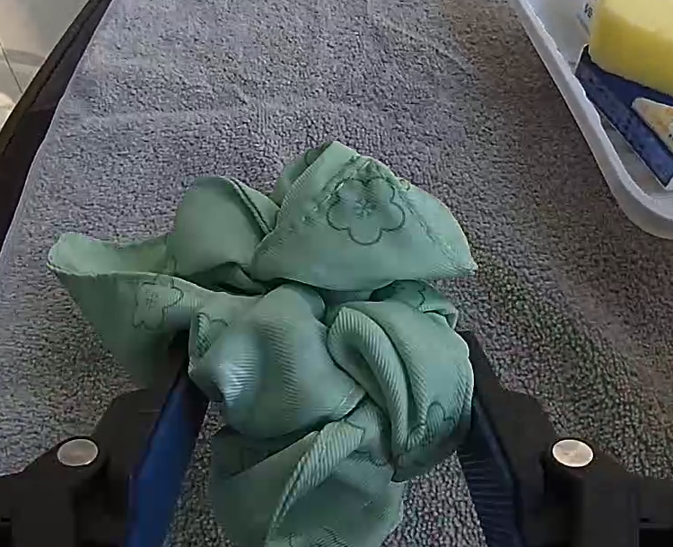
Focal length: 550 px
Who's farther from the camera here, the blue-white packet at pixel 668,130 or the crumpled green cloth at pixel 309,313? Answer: the blue-white packet
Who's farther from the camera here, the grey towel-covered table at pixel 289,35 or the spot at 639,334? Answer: the grey towel-covered table at pixel 289,35
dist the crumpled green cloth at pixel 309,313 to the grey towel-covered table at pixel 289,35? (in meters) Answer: 0.211 meters
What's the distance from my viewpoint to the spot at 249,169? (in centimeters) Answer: 20.7 centimeters
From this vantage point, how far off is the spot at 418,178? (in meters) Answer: 0.203 meters
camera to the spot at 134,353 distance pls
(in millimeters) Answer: 124 millimeters
